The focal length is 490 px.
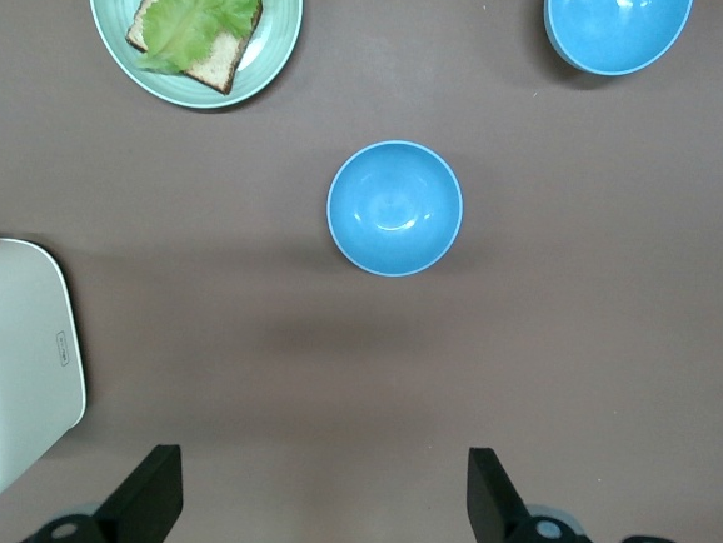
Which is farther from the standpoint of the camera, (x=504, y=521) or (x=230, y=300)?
(x=230, y=300)

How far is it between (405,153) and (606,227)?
25.1 centimetres

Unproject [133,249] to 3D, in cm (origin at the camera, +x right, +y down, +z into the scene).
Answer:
(-25.4, -2.4, 53.6)

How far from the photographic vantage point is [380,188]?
1.667ft

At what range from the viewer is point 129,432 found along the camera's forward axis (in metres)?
0.59

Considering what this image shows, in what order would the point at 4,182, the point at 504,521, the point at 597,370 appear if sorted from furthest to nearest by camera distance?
1. the point at 597,370
2. the point at 4,182
3. the point at 504,521

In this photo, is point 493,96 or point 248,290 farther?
point 248,290

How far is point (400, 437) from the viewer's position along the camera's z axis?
60.5 cm

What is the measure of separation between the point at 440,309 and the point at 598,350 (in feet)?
0.66

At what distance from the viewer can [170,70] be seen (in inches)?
18.83

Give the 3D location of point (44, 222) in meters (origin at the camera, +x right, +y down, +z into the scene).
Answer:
(-0.348, -0.054, 0.526)

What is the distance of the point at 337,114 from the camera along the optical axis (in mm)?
508

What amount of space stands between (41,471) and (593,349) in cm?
70.1

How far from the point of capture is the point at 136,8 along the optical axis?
46.6cm

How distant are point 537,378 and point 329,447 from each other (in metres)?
0.27

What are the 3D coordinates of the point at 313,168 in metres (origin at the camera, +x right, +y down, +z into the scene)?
(-0.052, -0.111, 0.522)

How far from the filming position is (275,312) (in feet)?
1.83

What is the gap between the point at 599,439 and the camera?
2.017 ft

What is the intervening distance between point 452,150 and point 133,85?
13.34 inches

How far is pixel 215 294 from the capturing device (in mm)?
552

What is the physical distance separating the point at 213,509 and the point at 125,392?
0.637 ft

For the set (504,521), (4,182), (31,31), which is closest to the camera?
(504,521)

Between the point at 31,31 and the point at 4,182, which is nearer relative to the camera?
the point at 31,31
